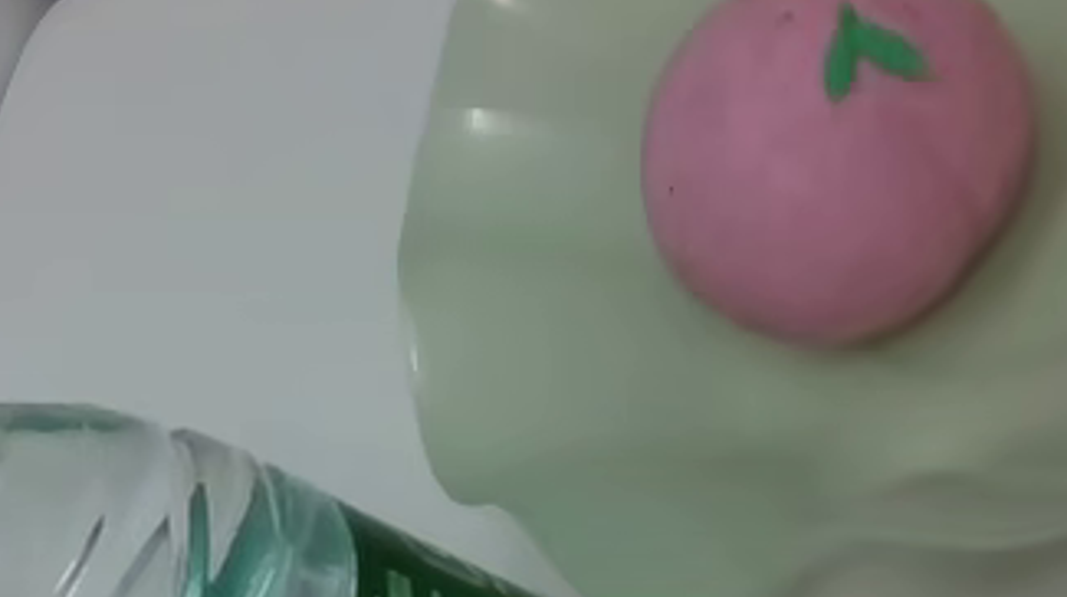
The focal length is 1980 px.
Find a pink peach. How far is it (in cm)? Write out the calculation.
Pixel: (835, 142)
Edges: (691, 37), (980, 253)
Span in the image = sqrt((980 - 691)^2 + (253 - 37)^2) = 361 px
Real span ≈ 6.1 cm
Distance = focal length * real span / span in the image = 1980 * 6.1 / 361 = 33.5 cm
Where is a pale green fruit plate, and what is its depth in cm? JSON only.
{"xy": [641, 457], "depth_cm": 35.8}
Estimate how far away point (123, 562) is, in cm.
30.5
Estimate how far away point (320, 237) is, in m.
0.54
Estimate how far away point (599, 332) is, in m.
0.38
